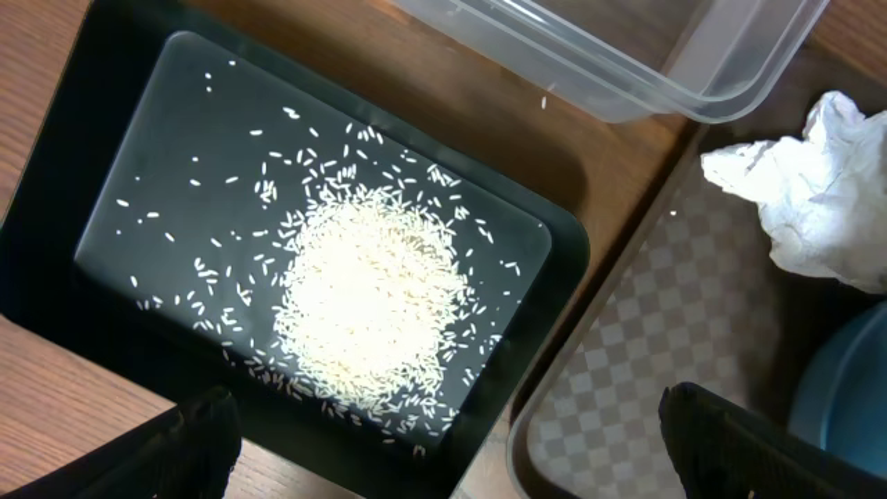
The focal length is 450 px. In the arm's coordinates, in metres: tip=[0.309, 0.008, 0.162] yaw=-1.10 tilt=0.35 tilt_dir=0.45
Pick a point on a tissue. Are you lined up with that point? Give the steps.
Tissue: pixel (811, 179)
Spot straight below the gripper: (443, 276)
Error right in the image ≈ 0.202 m
Error up in the image ≈ 0.058 m
Image right, in the arm's axes = (cos(yaw), sin(yaw)) = (cos(-1.10), sin(-1.10)) = (0.454, -0.891)
Image up, in the arm's axes = (-sin(yaw), cos(yaw)) = (0.891, 0.454)
Move = error right × image right + error up × image up = 0.202 × (0.454, -0.891) + 0.058 × (0.891, 0.454) = (0.143, -0.154) m
Goal = tip + move = (0.309, 0.008) + (0.143, -0.154) = (0.452, -0.146) m
Length of the move = √(0.143² + (-0.154)²) = 0.210 m
Lined up (within 0.02 m)? 0.210 ≥ 0.02, so no
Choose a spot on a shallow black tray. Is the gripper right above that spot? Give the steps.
Shallow black tray: pixel (90, 320)
Spot straight below the gripper: (443, 276)
Error right in the image ≈ -0.201 m
Error up in the image ≈ -0.027 m
Image right, in the arm's axes = (cos(yaw), sin(yaw)) = (cos(-1.10), sin(-1.10)) = (0.454, -0.891)
Image up, in the arm's axes = (-sin(yaw), cos(yaw)) = (0.891, 0.454)
Move = error right × image right + error up × image up = -0.201 × (0.454, -0.891) + (-0.027) × (0.891, 0.454) = (-0.115, 0.167) m
Goal = tip + move = (0.309, 0.008) + (-0.115, 0.167) = (0.194, 0.175) m
Length of the move = √((-0.115)² + 0.167²) = 0.203 m
Lined up (within 0.02 m)? 0.203 ≥ 0.02, so no
